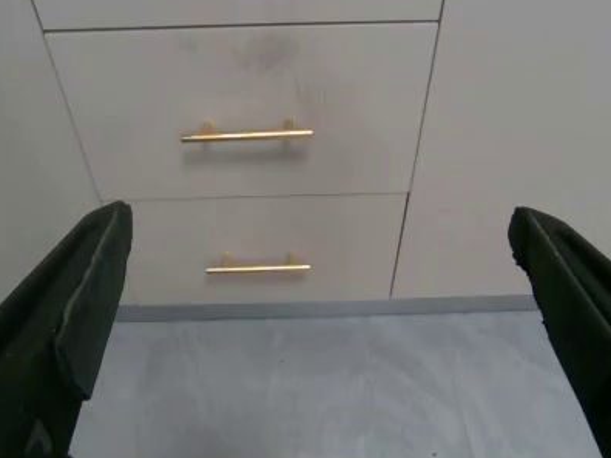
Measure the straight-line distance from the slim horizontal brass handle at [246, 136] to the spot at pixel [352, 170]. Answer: 145 mm
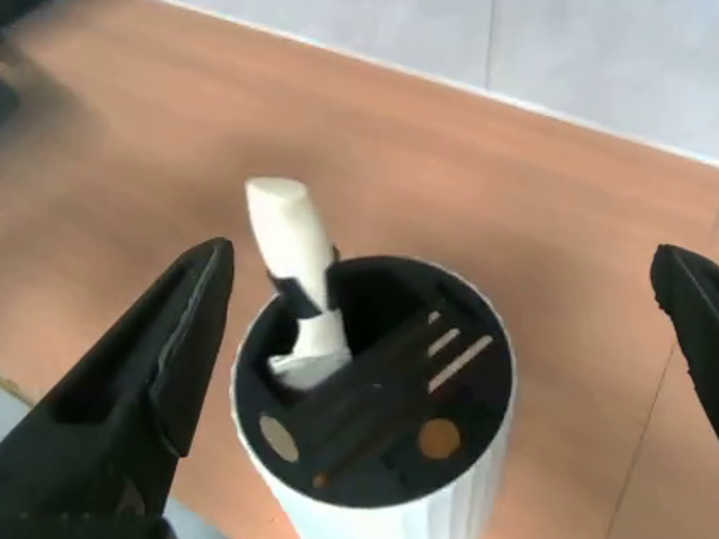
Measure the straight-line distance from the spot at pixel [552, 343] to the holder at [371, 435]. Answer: 276 mm
